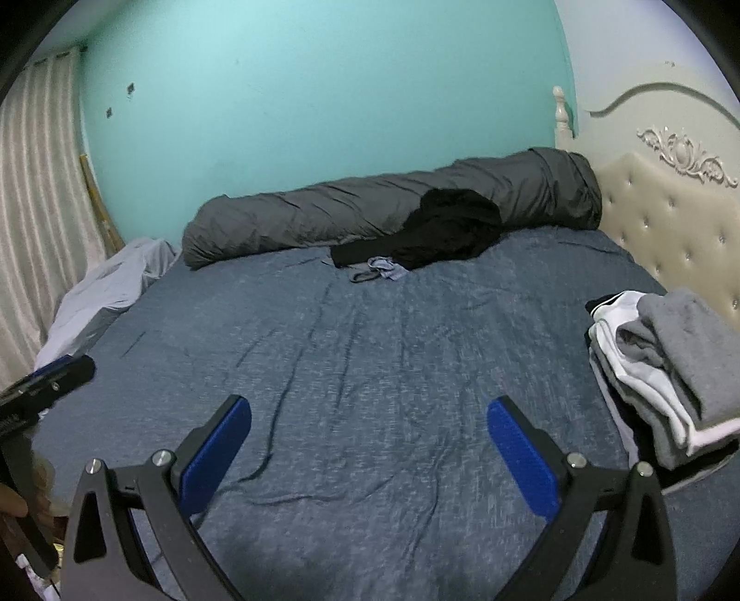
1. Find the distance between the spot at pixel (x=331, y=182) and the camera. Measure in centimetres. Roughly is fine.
109 centimetres.
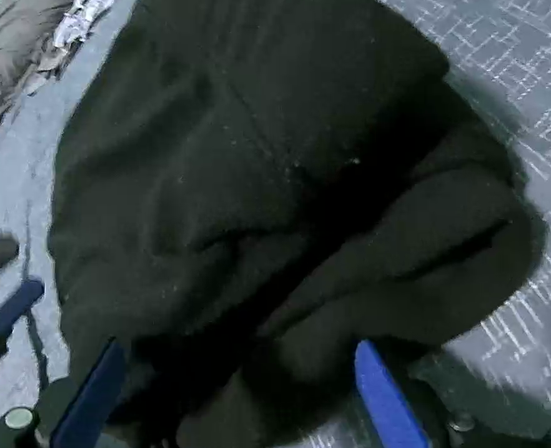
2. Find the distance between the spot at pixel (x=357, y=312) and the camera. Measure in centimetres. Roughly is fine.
11 centimetres.
